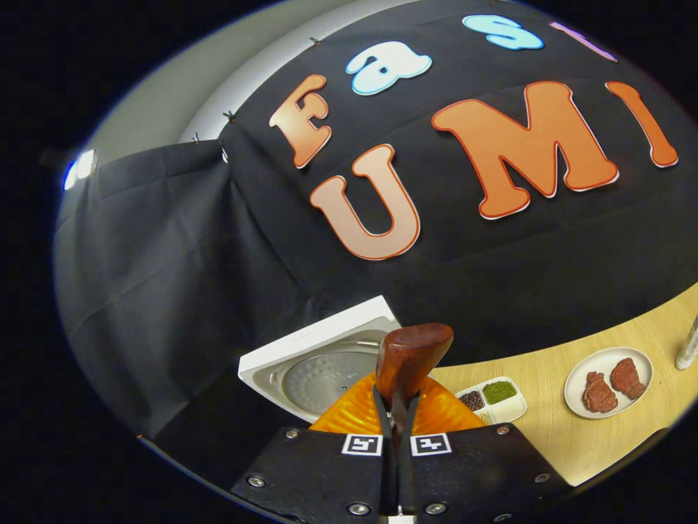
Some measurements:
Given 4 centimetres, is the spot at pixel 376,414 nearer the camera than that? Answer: No.
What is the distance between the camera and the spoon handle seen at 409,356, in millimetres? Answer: 88
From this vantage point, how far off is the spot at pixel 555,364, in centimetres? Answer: 32.3
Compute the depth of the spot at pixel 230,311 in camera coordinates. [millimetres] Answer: 672
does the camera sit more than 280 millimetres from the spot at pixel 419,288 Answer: Yes.
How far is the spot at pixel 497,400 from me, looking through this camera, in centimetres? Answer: 34.0
